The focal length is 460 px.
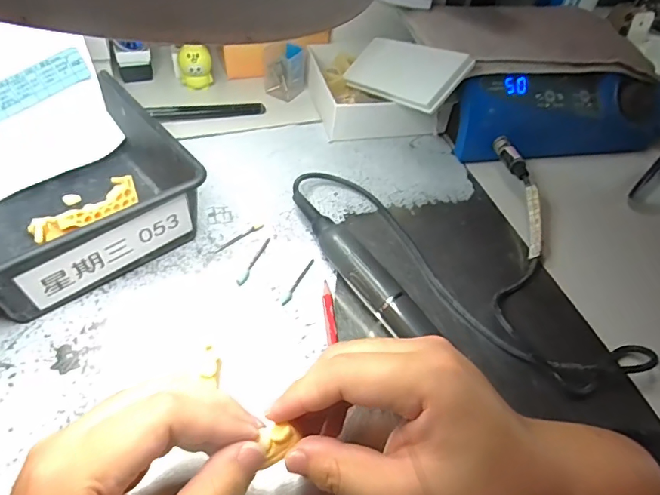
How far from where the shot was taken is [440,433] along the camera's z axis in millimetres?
189

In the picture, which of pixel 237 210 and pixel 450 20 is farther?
pixel 450 20

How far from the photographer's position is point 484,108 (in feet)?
1.42

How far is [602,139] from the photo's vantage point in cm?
48.0

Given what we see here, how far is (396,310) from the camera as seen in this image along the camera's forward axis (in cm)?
31.9

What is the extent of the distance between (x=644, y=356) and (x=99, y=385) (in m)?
0.37

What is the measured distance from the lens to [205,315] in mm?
327

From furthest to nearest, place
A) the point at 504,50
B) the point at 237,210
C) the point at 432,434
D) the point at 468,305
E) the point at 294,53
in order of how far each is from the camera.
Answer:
the point at 294,53, the point at 504,50, the point at 237,210, the point at 468,305, the point at 432,434

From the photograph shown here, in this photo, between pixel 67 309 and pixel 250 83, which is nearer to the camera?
pixel 67 309

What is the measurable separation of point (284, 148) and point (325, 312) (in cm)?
19.1

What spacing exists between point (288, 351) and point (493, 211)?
233 mm

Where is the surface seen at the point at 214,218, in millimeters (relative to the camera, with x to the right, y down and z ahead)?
(-96, -24, 384)

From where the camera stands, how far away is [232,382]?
297 millimetres

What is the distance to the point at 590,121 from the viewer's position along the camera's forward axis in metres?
0.47

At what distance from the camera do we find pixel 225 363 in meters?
0.31

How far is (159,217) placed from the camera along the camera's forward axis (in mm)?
322

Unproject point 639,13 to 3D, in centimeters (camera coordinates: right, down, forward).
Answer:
(40.9, -31.0, 61.4)

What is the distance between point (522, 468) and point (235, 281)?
0.22 m

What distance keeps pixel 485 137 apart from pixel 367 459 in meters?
0.34

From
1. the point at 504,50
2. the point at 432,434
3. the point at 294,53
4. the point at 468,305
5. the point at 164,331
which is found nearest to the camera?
the point at 432,434

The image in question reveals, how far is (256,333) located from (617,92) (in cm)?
42.7

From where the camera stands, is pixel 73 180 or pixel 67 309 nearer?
pixel 67 309

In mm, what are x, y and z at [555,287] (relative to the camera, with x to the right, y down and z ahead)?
(182, 33, 376)
